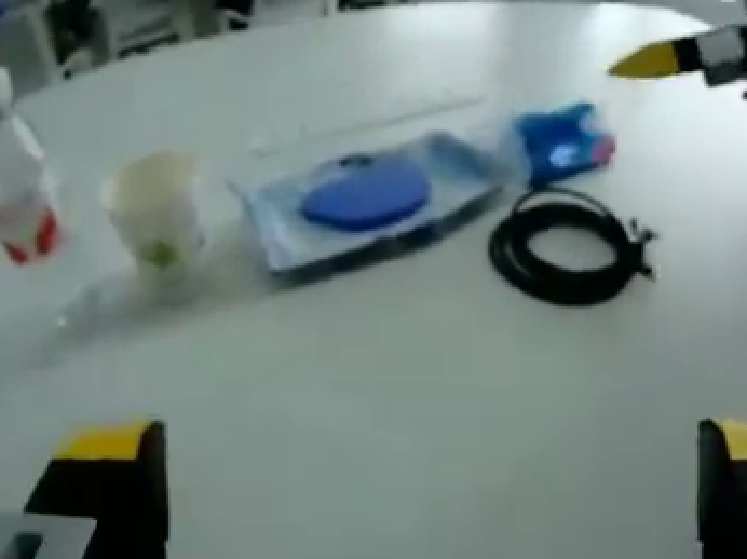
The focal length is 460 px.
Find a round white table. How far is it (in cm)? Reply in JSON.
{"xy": [435, 374], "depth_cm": 24.2}
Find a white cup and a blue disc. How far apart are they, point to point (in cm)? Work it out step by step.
White cup: pixel (158, 210), depth ≈ 22.8 cm
Blue disc: pixel (363, 195), depth ≈ 35.5 cm
Gap in the image plane ≈ 10.4 cm
Depth gap = 35.5 - 22.8 = 12.7 cm
Straight-line distance = √(gap in the image plane² + depth gap²) = √(10.4² + 12.7²) = 16.4 cm
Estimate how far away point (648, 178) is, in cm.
42.6
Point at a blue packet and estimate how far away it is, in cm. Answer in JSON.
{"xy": [560, 137], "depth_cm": 41.7}
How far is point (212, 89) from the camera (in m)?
0.577
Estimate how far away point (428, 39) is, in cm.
78.3
